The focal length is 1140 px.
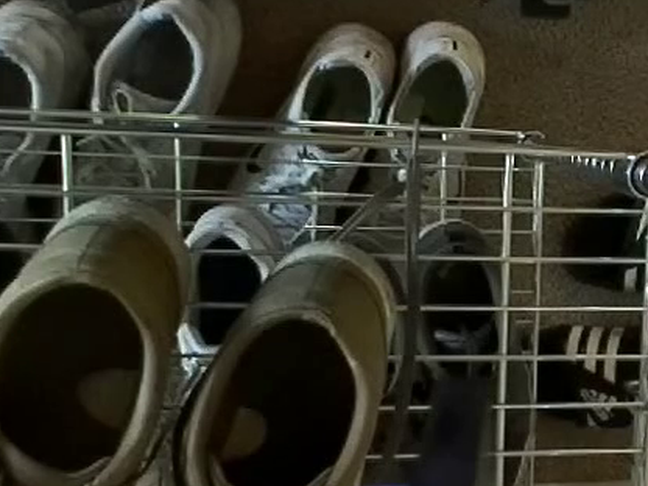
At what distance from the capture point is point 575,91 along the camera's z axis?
1.178 meters

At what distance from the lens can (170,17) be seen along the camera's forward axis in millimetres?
1076

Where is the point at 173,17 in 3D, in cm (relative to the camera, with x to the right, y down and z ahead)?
(-12.4, -19.5, 107.2)

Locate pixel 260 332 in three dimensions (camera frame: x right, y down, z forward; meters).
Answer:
(-0.031, 0.047, 0.616)

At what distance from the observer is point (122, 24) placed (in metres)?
1.141

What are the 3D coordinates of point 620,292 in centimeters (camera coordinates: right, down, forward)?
(30.9, 5.0, 117.4)

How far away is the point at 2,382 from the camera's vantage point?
2.036 feet

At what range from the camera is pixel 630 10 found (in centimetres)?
116.5

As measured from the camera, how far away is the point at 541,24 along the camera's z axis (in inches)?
45.99

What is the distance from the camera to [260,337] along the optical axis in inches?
24.47

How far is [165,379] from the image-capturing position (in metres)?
0.610

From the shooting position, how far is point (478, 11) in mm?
1170
